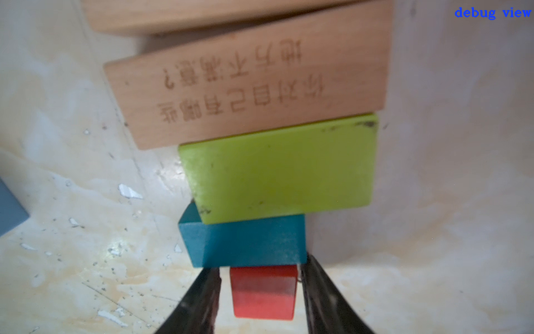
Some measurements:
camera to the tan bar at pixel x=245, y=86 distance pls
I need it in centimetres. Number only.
5.2
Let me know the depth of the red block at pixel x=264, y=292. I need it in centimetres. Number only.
8.6
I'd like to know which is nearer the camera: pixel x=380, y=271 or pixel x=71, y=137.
pixel x=71, y=137
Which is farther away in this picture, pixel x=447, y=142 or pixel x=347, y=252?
pixel x=347, y=252
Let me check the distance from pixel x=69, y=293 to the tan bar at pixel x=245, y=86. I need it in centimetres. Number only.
16.8
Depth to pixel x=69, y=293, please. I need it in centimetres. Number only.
11.9
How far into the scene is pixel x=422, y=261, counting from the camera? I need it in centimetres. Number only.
9.4
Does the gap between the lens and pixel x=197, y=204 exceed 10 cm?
No
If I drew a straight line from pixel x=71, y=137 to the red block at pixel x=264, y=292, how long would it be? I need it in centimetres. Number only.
10.3
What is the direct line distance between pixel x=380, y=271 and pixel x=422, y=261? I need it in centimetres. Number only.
2.0
